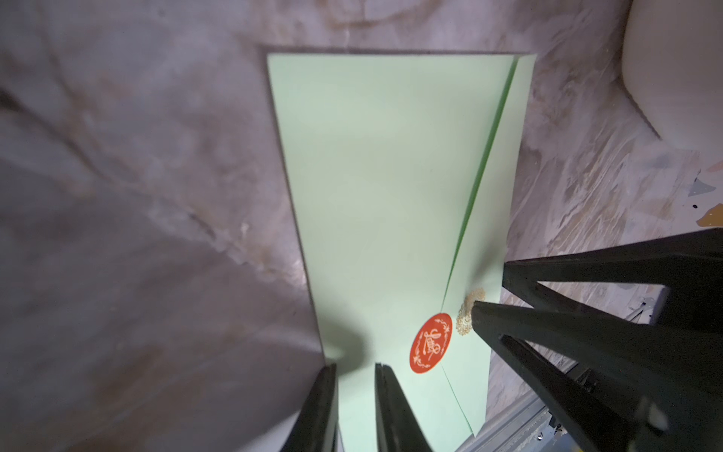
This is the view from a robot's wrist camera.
point (267, 301)-to-point (645, 102) depth gap:
8.9 cm
point (535, 329) z distance from camera:
9.4 cm
viewer distance to point (309, 431):
6.4 cm
point (350, 190) camera distance:
7.8 cm
front-most of point (131, 364), point (624, 226):
point (131, 364)
3D dist point (645, 102) to point (624, 226):
14.5 cm
